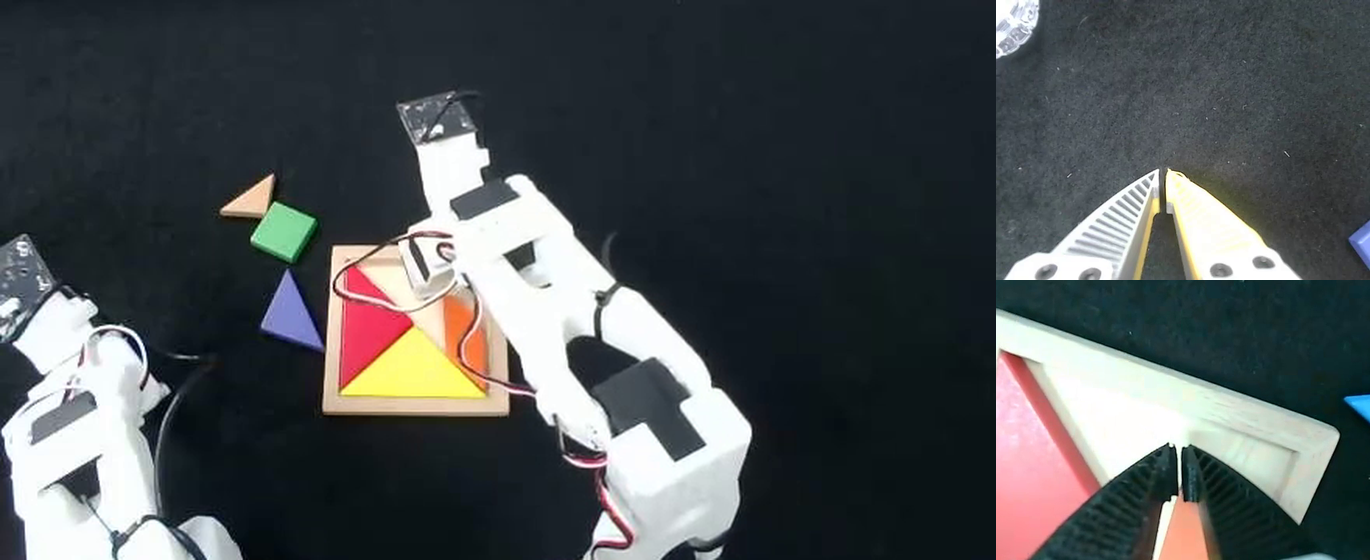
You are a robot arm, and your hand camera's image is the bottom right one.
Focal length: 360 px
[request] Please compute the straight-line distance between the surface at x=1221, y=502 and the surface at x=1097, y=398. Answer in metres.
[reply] 0.058 metres
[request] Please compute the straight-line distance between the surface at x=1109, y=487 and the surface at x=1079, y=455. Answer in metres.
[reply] 0.035 metres
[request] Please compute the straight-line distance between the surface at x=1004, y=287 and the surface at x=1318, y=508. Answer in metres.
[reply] 0.134 metres
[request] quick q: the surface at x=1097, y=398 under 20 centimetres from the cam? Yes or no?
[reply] Yes
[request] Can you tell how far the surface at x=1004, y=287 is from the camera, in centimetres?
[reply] 12.4 centimetres
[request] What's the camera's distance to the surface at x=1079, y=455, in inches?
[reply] 5.4 inches
